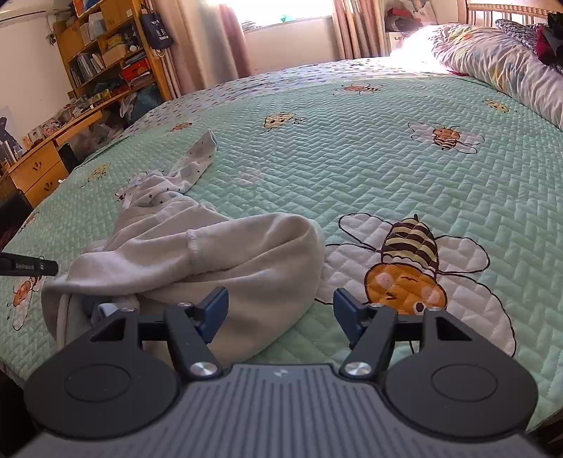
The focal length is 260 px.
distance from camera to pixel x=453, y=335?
approximately 6.8 cm
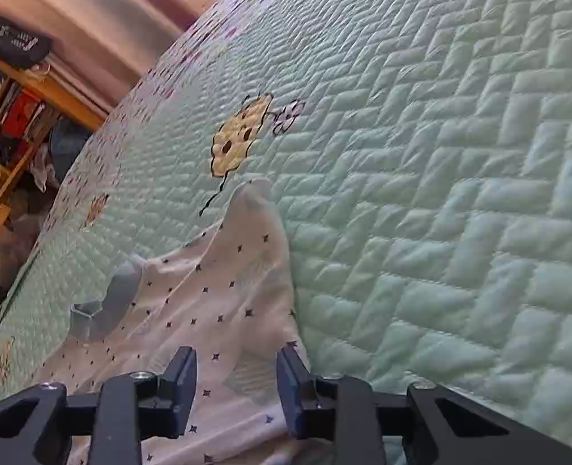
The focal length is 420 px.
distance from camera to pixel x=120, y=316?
approximately 28.5 cm
